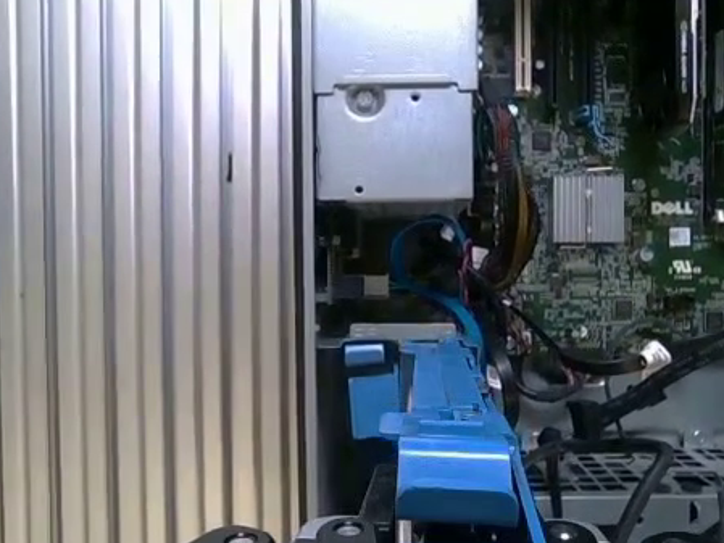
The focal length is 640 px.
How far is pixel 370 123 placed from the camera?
256 millimetres

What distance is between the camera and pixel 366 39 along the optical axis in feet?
0.83

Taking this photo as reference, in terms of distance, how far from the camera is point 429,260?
339 mm

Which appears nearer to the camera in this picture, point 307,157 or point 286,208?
point 307,157

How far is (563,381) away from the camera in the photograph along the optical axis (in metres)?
0.39

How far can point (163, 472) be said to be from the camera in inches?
16.86

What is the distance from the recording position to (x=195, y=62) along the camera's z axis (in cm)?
43.0

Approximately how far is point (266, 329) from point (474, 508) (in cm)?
33.0

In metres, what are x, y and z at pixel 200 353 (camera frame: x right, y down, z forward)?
(-0.107, 0.055, 0.428)

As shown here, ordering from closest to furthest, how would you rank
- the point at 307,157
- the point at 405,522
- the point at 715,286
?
the point at 405,522, the point at 307,157, the point at 715,286

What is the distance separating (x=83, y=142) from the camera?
1.419 feet

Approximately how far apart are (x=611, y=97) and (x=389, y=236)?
0.17 m

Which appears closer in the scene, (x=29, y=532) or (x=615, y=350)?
(x=615, y=350)

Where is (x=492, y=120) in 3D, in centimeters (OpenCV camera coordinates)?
(6.6, -7.7, 32.3)

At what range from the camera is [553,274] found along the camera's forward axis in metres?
0.39

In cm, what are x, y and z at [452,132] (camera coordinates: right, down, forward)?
(3.6, -5.5, 25.4)

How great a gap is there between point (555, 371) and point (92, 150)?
33.4 cm

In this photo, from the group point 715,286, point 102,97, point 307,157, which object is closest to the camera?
point 307,157

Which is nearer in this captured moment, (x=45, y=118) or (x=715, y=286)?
(x=715, y=286)

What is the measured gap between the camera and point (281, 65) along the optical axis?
426 mm

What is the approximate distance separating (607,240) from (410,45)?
0.645ft

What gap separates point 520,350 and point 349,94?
0.21 meters

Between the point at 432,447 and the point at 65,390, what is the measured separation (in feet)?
1.26
